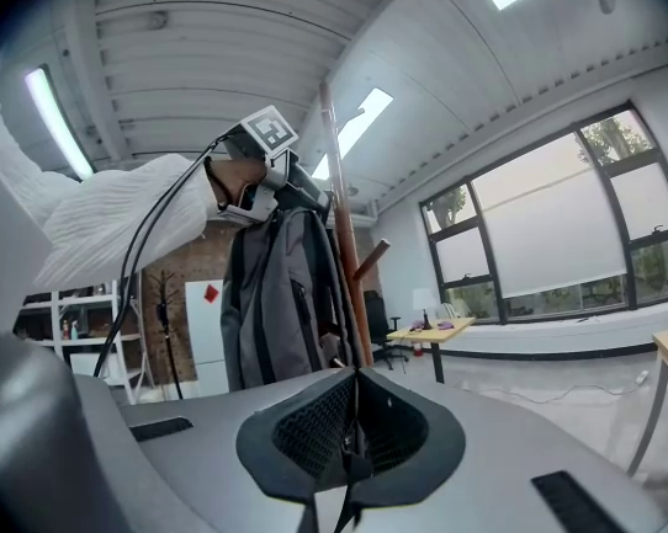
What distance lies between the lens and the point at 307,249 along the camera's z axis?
246 millimetres

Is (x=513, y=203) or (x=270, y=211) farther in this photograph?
(x=513, y=203)

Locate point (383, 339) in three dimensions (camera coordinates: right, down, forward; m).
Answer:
(0.670, 0.993, 2.350)

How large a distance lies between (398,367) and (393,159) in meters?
2.886

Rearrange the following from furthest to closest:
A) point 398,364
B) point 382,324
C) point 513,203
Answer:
point 382,324
point 398,364
point 513,203

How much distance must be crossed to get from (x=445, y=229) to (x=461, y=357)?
1.911m

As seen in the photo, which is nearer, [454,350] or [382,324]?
[454,350]

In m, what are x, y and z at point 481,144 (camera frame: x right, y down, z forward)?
(1.700, -1.517, 1.615)

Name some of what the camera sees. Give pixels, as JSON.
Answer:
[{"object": "white sleeve", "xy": [127, 217]}]

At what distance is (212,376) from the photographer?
153.3 cm

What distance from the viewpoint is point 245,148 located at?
9.30 inches

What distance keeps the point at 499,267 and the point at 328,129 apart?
8.609 feet

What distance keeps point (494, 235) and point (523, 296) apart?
86.3cm

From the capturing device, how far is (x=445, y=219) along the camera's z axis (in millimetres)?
2523

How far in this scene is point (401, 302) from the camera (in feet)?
10.055

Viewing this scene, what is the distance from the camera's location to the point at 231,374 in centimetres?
19.5

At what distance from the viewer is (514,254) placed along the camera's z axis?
1.676m

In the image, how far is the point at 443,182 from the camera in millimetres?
2391
